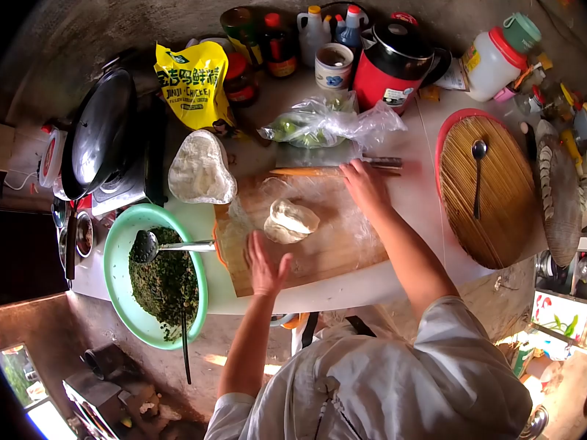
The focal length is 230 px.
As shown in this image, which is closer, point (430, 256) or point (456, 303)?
point (456, 303)

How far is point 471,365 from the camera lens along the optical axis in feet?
0.416

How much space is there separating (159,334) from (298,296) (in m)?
0.409

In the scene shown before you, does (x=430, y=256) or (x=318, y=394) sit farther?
(x=430, y=256)

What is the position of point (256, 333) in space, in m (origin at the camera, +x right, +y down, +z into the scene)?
(-0.072, 0.211, 0.377)

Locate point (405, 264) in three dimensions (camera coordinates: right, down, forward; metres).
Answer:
(0.179, 0.073, 0.326)

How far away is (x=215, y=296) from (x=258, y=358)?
284 mm

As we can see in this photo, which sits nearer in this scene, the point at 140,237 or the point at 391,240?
the point at 391,240

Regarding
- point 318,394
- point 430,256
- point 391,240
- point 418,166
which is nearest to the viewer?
point 318,394

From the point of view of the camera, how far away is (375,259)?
19.73 inches

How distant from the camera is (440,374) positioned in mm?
157

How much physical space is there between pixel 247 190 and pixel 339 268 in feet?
0.931

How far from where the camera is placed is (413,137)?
518 millimetres

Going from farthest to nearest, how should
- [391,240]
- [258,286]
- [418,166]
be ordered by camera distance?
[418,166], [258,286], [391,240]

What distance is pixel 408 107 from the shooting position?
1.698ft

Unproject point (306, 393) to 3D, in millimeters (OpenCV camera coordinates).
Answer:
(12, 218, 219)

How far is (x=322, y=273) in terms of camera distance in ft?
1.668

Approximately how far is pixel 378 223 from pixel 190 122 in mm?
499

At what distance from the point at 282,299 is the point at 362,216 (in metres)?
0.293

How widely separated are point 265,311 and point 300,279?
12.3 cm

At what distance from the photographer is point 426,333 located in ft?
0.694

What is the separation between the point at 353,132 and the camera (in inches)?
16.75

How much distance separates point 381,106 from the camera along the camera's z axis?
1.281 ft
